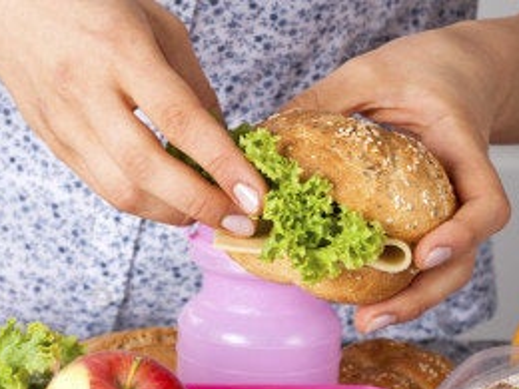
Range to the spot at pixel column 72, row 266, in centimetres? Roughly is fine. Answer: 156 centimetres.
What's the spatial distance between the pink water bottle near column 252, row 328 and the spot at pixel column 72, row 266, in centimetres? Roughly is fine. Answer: 24 centimetres.
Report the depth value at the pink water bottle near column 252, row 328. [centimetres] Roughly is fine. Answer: 134 centimetres.
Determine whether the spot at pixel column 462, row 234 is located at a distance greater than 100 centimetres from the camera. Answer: Yes.
